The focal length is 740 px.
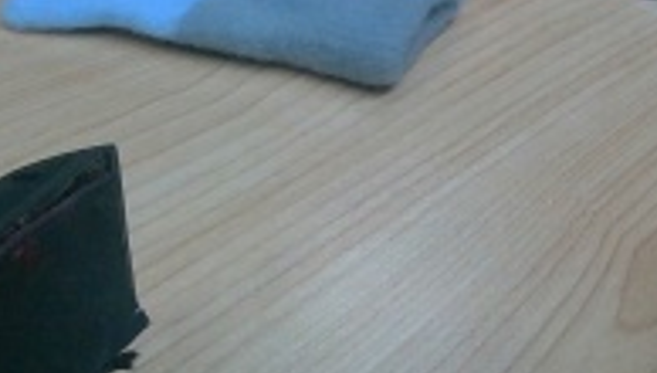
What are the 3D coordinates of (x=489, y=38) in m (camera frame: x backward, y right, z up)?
(-0.229, 0.051, 0.047)

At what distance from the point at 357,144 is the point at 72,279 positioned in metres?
0.117

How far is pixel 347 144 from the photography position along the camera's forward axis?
0.191m

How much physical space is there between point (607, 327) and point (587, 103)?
7.9cm

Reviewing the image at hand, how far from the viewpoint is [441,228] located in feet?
0.555

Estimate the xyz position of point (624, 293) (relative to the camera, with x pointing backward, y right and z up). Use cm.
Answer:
(-15.5, 6.5, -2.3)

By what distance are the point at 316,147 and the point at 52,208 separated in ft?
0.378

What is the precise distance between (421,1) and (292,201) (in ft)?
0.261

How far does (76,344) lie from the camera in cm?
8.2

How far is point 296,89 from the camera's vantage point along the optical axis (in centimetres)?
20.8

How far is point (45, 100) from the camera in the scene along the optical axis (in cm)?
20.3

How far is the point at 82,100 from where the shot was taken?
204 millimetres

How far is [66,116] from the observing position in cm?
19.9

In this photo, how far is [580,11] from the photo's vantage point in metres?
0.241

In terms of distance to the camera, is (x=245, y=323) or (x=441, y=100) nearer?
(x=245, y=323)

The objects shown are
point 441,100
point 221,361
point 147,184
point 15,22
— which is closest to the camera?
point 221,361

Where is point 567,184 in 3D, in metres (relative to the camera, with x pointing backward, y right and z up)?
(-0.180, 0.060, 0.000)

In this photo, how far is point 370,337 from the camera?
14.8 cm

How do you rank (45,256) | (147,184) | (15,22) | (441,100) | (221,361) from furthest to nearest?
(15,22)
(441,100)
(147,184)
(221,361)
(45,256)

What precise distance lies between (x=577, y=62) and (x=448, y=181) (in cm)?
7.1

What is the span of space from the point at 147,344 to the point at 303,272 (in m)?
0.034

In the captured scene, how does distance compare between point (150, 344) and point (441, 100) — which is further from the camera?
point (441, 100)
